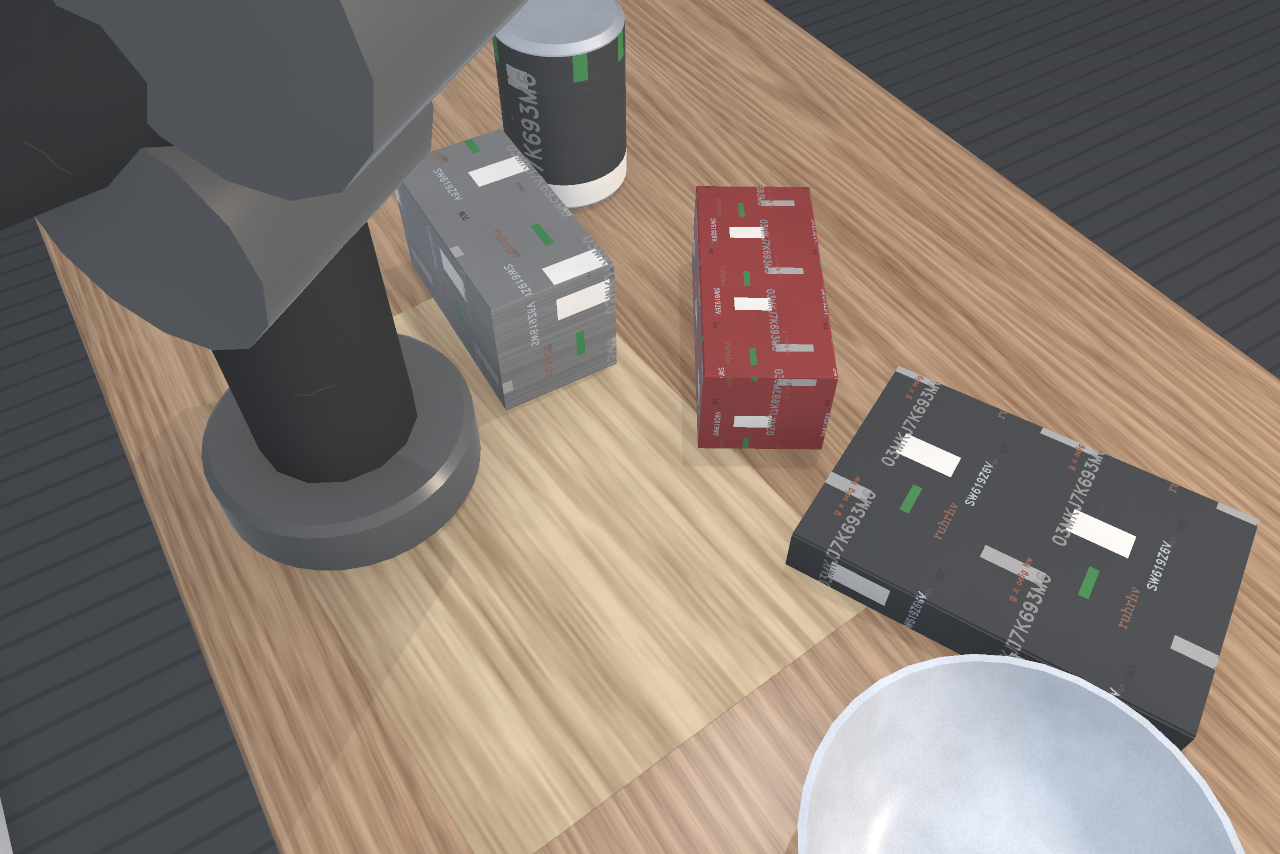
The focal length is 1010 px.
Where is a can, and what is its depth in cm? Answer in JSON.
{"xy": [566, 94], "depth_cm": 55.3}
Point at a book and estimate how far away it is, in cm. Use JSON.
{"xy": [1029, 549], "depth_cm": 43.7}
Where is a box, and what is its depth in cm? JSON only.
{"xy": [509, 267], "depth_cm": 48.0}
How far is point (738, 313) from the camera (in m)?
0.48
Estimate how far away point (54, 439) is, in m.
1.49
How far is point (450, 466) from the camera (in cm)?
45.5
